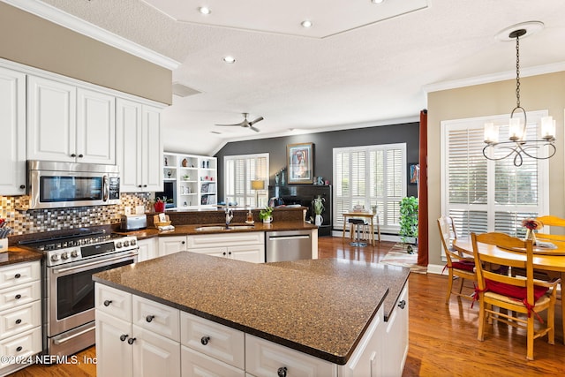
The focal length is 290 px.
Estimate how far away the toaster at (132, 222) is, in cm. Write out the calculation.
Opposite edges: (120, 223), (147, 221)
True size ≈ 30.0 cm
Size in pixels = √((147 − 120)² + (223 − 221)²) = 27 px
Distance from the camera = focal length × true size ÷ size in pixels = 290 × 30.0 ÷ 27 = 322.2 cm
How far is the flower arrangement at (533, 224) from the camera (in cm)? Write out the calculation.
Opposite edges: (521, 224), (542, 224)
True size ≈ 20.0 cm
Size in pixels = 542 − 521 = 21 px
Distance from the camera = focal length × true size ÷ size in pixels = 290 × 20.0 ÷ 21 = 276.2 cm
